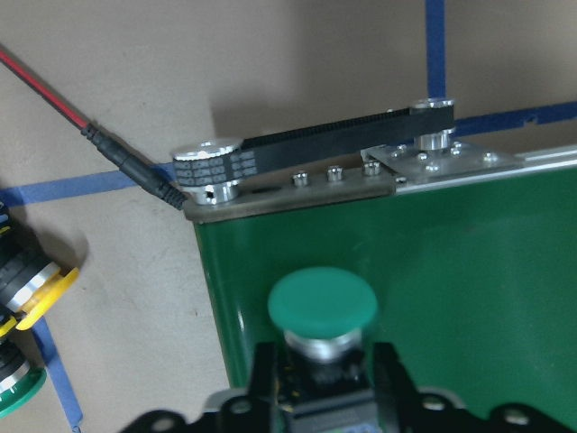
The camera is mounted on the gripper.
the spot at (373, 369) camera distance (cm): 15.4
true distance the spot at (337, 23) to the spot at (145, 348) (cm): 21.4
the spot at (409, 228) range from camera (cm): 16.9
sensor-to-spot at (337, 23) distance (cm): 20.6
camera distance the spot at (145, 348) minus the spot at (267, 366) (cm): 11.6
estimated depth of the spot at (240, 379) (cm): 18.5
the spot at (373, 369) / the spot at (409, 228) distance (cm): 5.6
